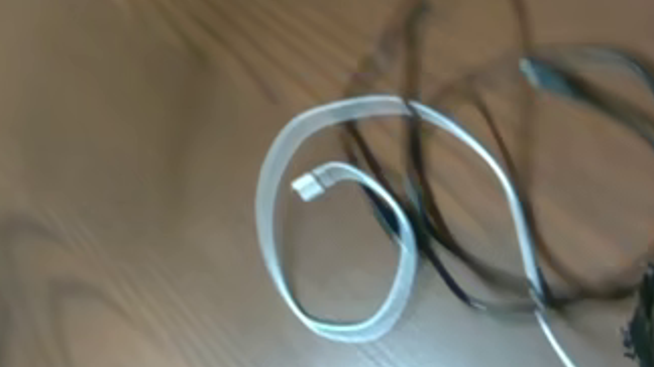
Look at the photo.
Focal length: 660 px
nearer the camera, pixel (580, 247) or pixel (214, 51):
Pixel (580, 247).
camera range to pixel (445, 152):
37.1 centimetres.
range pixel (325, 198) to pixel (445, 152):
7.9 centimetres.
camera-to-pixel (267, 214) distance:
42.5 centimetres.
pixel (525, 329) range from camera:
33.8 centimetres.
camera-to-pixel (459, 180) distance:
36.5 centimetres.
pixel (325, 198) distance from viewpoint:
40.5 centimetres.
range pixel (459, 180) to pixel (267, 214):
12.8 centimetres.
